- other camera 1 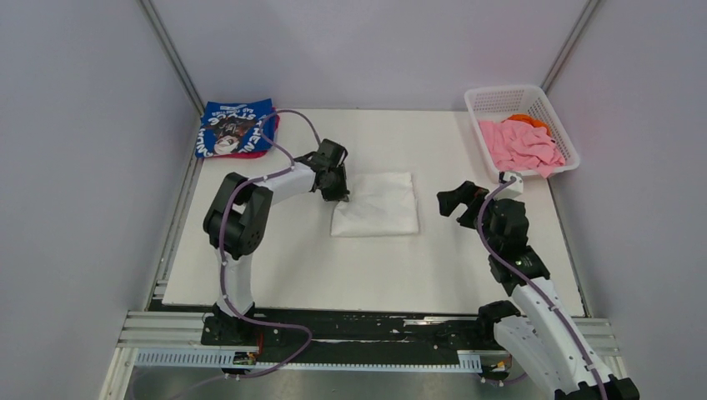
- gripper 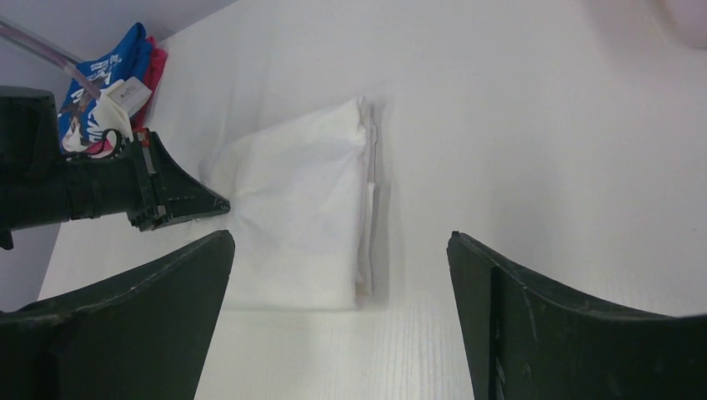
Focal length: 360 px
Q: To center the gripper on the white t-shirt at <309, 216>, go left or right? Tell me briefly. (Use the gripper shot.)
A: The answer is left.
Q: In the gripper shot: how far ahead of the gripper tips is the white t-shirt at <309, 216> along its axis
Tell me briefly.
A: 129 millimeters or so.
